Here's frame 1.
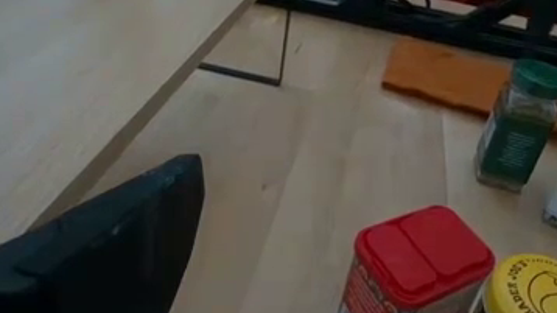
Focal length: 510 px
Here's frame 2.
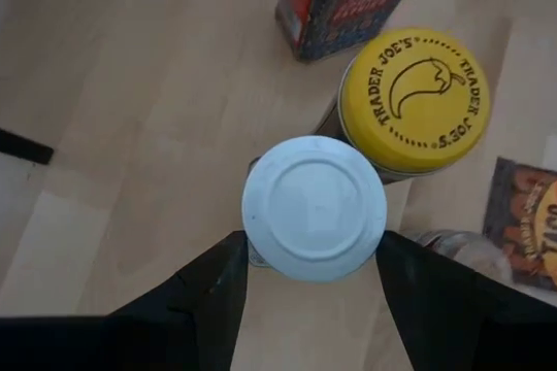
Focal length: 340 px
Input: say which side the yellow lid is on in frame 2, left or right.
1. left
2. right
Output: 2. right
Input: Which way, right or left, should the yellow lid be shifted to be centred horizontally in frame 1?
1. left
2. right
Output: 1. left
